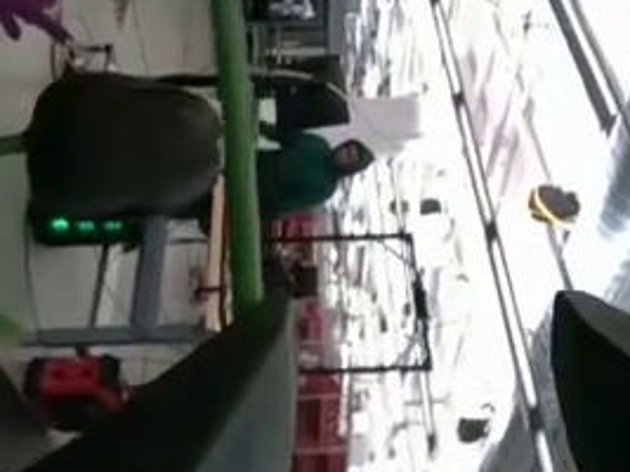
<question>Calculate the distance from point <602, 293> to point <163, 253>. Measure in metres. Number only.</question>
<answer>2.30</answer>
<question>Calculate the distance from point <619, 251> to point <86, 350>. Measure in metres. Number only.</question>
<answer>2.63</answer>
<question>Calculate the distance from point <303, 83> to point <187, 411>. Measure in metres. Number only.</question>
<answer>4.03</answer>
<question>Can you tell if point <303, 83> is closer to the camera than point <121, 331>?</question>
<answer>No.</answer>
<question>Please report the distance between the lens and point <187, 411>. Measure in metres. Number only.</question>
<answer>0.07</answer>
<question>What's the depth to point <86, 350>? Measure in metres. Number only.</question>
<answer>3.48</answer>
